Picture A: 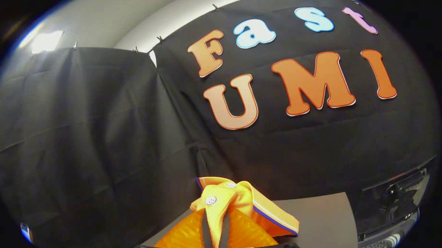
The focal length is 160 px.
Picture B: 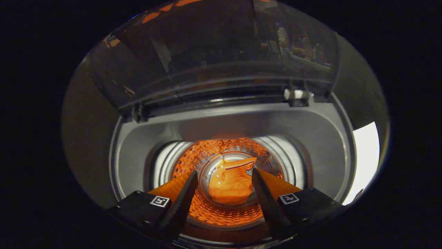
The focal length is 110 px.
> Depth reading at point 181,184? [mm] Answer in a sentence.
I'd say 106 millimeters.
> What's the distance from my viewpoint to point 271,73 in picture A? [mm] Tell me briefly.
About 784 millimeters.
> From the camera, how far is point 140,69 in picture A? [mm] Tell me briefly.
Maybe 1051 millimeters.
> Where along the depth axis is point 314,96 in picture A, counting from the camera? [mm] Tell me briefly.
678 millimeters, roughly.
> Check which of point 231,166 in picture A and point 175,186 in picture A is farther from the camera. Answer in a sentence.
Point 231,166 in picture A is further.
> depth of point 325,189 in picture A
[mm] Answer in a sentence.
The camera is 714 millimeters from point 325,189 in picture A.
